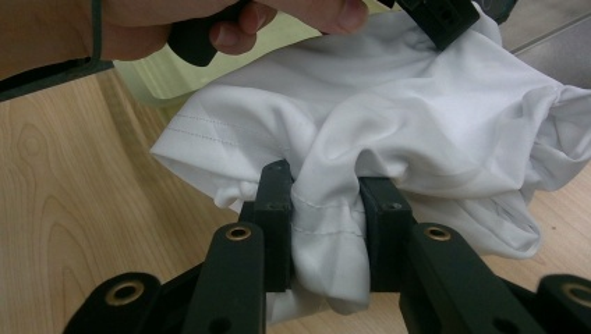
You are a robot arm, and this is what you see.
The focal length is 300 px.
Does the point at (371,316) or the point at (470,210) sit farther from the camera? point at (371,316)
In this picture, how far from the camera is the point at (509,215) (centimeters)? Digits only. 11.8
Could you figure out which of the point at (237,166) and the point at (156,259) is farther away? point at (156,259)
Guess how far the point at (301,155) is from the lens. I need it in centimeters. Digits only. 9.6
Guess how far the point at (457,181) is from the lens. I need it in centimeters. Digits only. 9.5
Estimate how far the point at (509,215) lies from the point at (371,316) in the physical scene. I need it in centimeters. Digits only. 11.5
